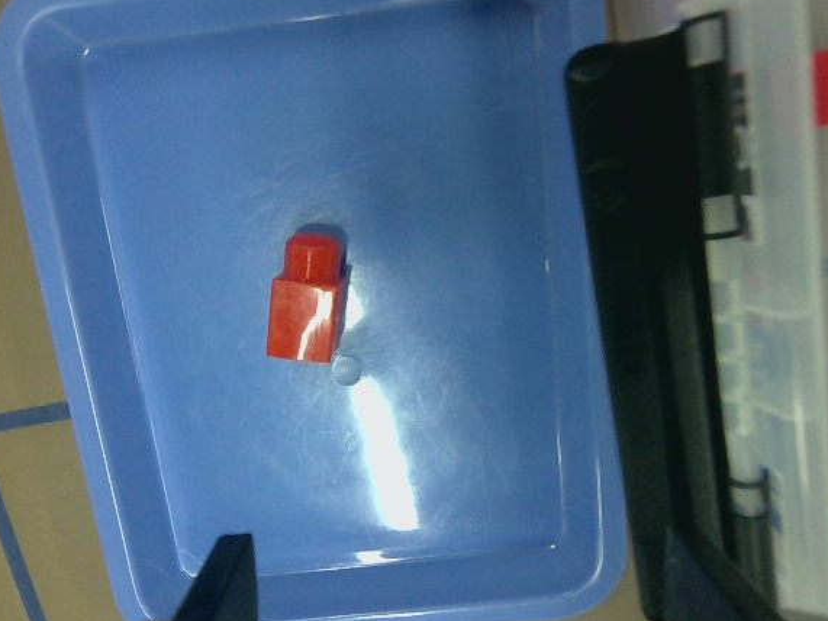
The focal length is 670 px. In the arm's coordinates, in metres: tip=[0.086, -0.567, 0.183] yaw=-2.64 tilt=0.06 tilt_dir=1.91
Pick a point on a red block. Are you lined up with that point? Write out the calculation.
Red block: pixel (305, 315)
Where the gripper would land: (434, 353)
Gap right in the image ~ -0.060 m
Gap up in the image ~ 0.028 m
Image right, in the arm's axes = (cos(yaw), sin(yaw)) = (cos(-2.64), sin(-2.64)) = (-0.877, -0.481)
Image up, in the arm's axes = (-sin(yaw), cos(yaw)) = (0.481, -0.877)
Move = gap right * image right + gap up * image up = -0.060 * (-0.877, -0.481) + 0.028 * (0.481, -0.877) = (0.066, 0.004) m
Goal = tip + move = (0.086, -0.567) + (0.066, 0.004) = (0.152, -0.563) m
Length of the move = sqrt(0.066**2 + 0.004**2) = 0.066 m
Lined up (within 0.02 m)? 0.066 >= 0.02, so no
